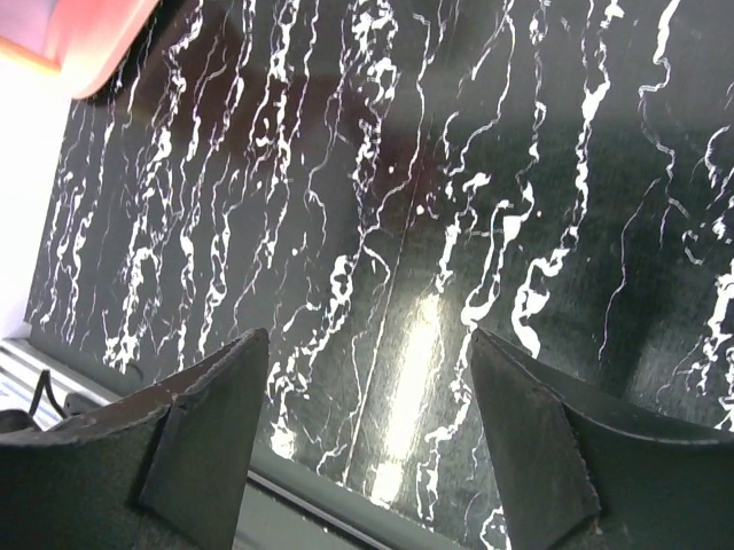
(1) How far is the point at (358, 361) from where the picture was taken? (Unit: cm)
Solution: 40.6cm.
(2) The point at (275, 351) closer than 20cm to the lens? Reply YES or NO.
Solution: NO.
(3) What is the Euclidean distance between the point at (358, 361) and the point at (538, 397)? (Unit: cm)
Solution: 32.5cm.
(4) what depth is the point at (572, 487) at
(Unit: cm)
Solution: 7.3cm.
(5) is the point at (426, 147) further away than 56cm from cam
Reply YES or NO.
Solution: NO.
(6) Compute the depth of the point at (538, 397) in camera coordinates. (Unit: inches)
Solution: 3.5in.
